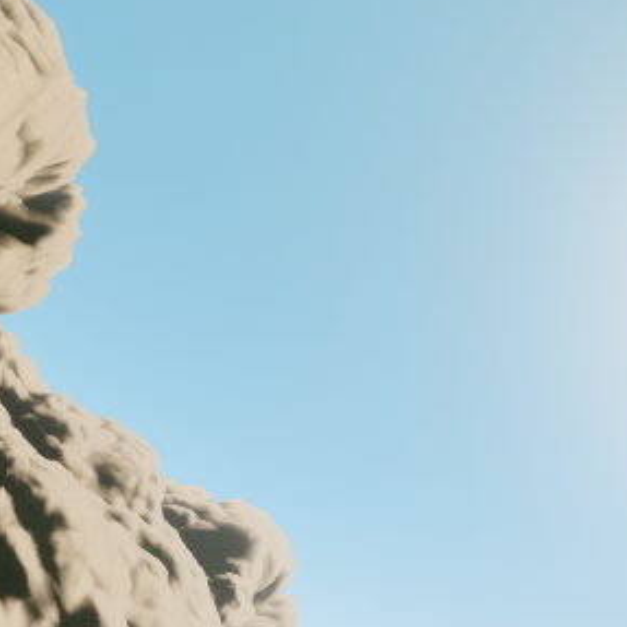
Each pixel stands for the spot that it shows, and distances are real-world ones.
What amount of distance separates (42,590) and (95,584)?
344 cm

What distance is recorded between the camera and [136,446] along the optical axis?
5308cm

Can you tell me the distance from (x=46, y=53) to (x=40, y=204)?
7.14m

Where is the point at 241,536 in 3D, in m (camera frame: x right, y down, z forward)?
(-6.99, 21.49, 63.66)

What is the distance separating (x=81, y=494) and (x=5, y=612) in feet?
46.0

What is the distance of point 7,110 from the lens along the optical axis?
2417 cm

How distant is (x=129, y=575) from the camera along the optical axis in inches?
1486

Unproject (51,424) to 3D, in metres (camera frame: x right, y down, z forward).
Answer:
(-18.71, 8.05, 47.31)

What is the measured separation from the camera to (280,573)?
240ft

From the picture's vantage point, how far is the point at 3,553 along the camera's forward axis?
3131 centimetres

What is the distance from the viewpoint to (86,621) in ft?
104

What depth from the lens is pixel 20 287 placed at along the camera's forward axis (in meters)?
29.4

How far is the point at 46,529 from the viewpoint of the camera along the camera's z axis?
34.3m

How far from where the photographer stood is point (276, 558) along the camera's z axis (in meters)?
70.7

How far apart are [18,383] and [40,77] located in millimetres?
29581

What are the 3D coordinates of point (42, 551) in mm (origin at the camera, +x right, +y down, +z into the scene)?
(-13809, 12136, 32738)
